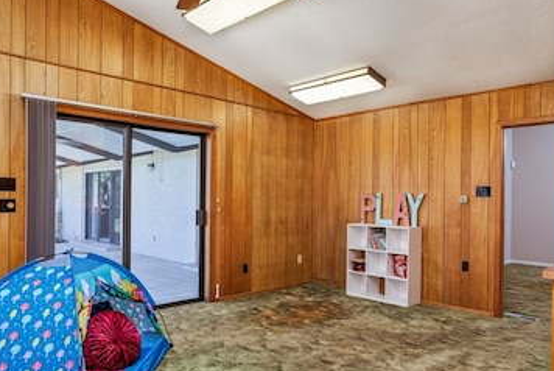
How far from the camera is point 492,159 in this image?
14.2 feet

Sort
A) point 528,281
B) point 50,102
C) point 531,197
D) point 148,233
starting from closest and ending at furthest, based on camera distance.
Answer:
point 50,102, point 148,233, point 528,281, point 531,197

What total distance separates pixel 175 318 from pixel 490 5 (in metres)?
4.00

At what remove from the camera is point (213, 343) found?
3617 mm

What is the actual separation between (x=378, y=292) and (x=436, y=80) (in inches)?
102

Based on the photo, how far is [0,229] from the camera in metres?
3.82

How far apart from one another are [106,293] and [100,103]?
77.5 inches

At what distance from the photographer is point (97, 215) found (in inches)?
184

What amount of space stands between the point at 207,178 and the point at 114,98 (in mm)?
1331

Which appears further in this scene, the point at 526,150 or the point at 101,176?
the point at 526,150

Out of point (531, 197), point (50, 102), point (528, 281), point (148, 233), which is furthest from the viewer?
point (531, 197)

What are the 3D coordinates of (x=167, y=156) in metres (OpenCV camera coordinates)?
(-1.23, -0.32, 5.09)

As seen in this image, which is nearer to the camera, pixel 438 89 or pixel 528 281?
pixel 438 89

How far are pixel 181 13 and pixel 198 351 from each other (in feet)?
10.0

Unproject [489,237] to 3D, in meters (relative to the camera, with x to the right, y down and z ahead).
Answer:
(2.29, 0.56, 4.30)

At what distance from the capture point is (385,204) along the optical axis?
533 cm

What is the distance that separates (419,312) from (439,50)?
107 inches

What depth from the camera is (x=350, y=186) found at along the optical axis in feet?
18.7

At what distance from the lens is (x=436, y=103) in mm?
4832

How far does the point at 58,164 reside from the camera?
429 centimetres

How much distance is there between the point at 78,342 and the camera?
233 cm

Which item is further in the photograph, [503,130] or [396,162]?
[396,162]

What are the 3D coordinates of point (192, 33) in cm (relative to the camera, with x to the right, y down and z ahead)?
(-85, -157, 459)
